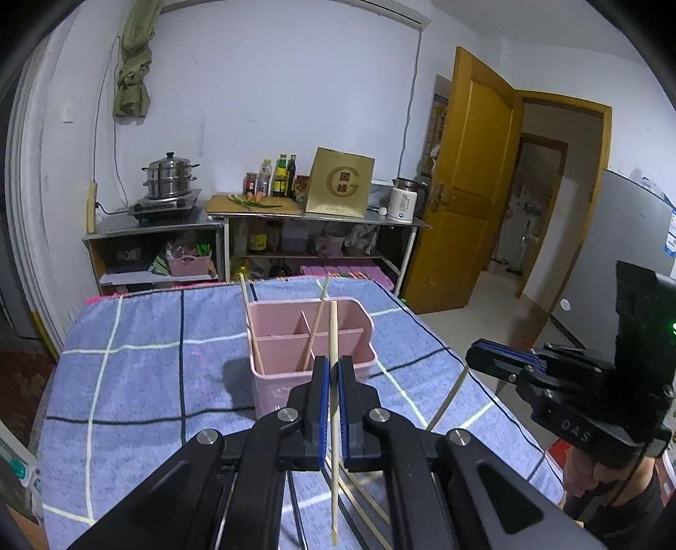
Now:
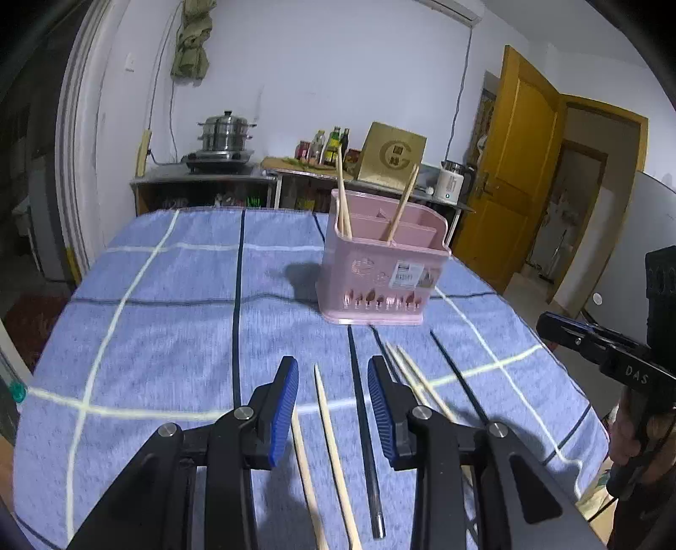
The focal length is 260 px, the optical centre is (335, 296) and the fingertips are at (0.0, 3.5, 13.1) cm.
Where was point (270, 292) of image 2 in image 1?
[209, 406]
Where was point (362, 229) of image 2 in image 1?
[279, 355]
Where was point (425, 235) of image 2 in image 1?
[349, 339]
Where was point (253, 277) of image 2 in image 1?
[194, 385]
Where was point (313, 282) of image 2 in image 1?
[250, 382]
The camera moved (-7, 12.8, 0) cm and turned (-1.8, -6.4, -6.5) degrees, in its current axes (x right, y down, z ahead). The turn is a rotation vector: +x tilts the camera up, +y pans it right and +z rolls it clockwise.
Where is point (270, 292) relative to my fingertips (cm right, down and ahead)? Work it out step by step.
Same point in image 1: (209, 406)
Lens distortion: too large to triangulate
Estimated depth ≈ 33.9 cm
Right of the camera = (x - centre x) × depth / focal length = (270 - 335) × 33.9 / 260 = -8.5 cm
Down from the camera = (y - centre y) × depth / focal length = (292 - 296) × 33.9 / 260 = -0.5 cm
From the fingertips = (right, down, depth) - fingertips = (-8.5, -0.5, 33.9) - (0.0, 3.5, 13.1) = (-8.5, -4.0, 20.8) cm
Between the fingers? no
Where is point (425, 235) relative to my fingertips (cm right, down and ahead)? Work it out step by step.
Same point in image 1: (349, 339)
Lens distortion: small
With the camera's turn undone = (349, 339) rotated by (1.8, 6.4, 6.5) degrees = (374, 334)
Disparity in y = 334 - 235 = 99 px
Pixels from centre = 334 - 296 = 38 px
Depth = (focal length × move down - pixels from centre × move ahead) / disparity = (260 × 12.8 - 38 × 0) / 99 = (3328 - 0) / 99 = 3328 / 99 = 33.6 cm
Right of the camera ≈ 12.5 cm
Down from the camera ≈ -8.4 cm
From the fingertips = (right, down, depth) - fingertips = (12.5, -8.4, 33.6) - (0.0, 3.5, 13.1) = (12.5, -11.9, 20.5) cm
Between the fingers? no
